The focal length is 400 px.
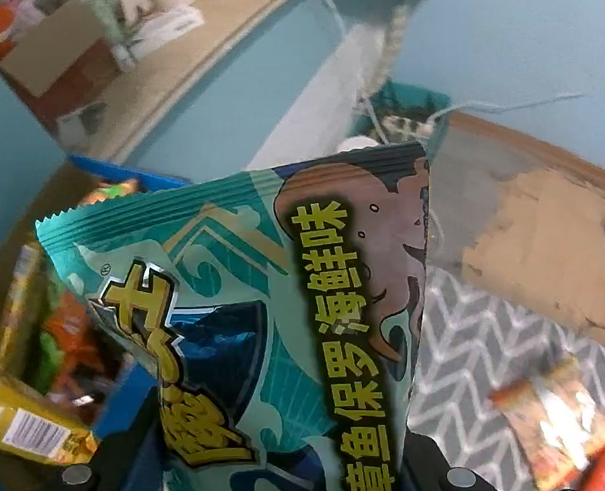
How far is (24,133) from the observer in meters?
0.380

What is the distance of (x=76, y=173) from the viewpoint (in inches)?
15.21

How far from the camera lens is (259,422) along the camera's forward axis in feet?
0.257

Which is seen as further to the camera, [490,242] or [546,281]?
[490,242]

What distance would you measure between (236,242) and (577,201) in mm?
1423

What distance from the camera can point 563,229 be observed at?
109.4 centimetres

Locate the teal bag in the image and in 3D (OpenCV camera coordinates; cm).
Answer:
(279, 372), at (-0.4, 2.5, 7.8)

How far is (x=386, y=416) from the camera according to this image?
7.5 centimetres

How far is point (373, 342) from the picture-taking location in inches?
2.99

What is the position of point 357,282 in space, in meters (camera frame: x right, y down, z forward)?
(0.011, 0.007, 0.077)

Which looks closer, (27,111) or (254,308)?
(254,308)

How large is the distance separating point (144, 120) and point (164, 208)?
48.8 centimetres

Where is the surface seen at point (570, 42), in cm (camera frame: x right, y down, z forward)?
(76.6, -60.4, 85.7)

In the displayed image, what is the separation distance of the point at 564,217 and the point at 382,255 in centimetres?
133.9

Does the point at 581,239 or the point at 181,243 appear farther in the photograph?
the point at 581,239

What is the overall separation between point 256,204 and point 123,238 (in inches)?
1.30

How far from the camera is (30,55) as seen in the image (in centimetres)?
42.1

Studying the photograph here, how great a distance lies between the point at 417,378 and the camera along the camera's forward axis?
30.5 centimetres
